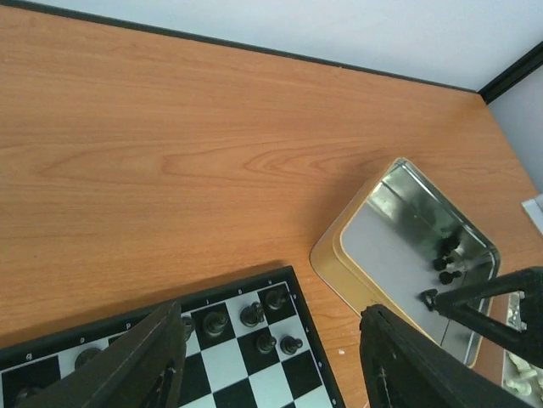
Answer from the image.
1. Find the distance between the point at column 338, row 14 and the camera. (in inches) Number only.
19.7
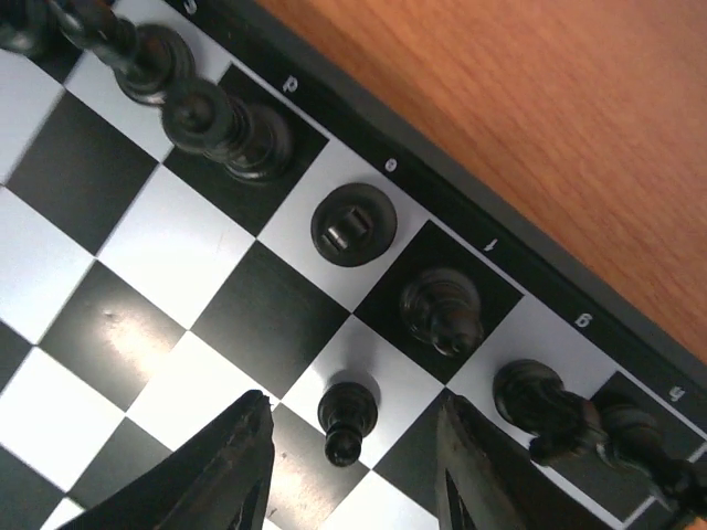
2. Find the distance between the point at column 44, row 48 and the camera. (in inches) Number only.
4.2
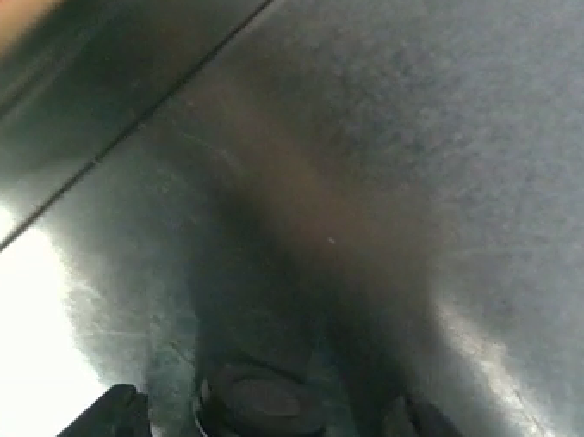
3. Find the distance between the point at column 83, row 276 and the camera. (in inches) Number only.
4.1
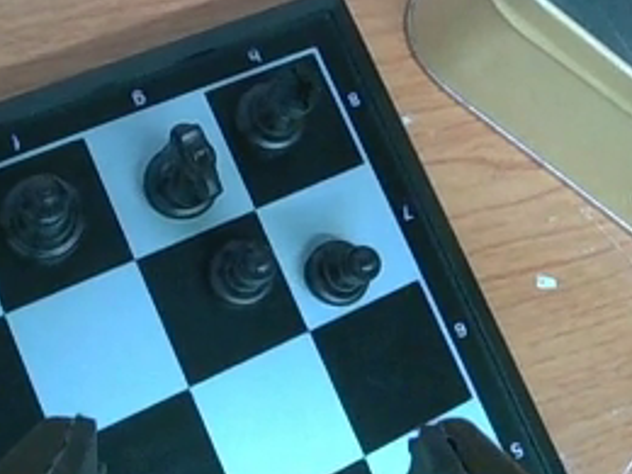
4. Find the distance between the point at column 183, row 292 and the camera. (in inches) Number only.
8.8
